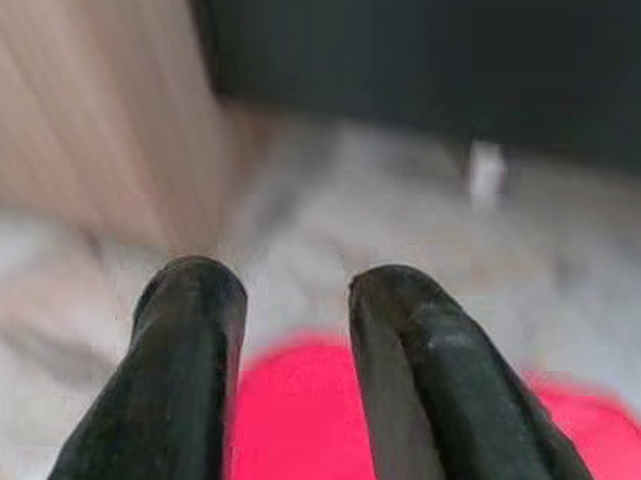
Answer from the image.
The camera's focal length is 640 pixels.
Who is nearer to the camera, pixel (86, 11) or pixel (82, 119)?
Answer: pixel (86, 11)
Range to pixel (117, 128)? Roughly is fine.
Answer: 27 inches
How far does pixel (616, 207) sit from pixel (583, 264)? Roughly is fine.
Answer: 4 inches
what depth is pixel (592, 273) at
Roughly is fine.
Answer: 36 inches
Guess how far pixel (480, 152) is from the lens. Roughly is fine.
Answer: 35 inches
